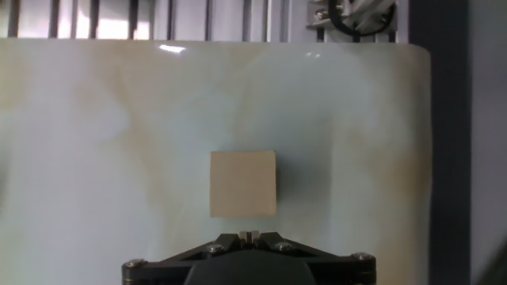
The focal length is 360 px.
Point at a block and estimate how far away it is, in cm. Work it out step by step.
Position in the image: (243, 170)
Opposite edges: (210, 184), (276, 184)
Span in pixels = 276 - 210 = 66 px
Actual span ≈ 5.8 cm
Depth = focal length * actual span / span in pixels = 360 * 5.8 / 66 = 31.6 cm
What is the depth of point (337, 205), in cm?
38.1
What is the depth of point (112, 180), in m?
0.365
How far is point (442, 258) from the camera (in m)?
0.402
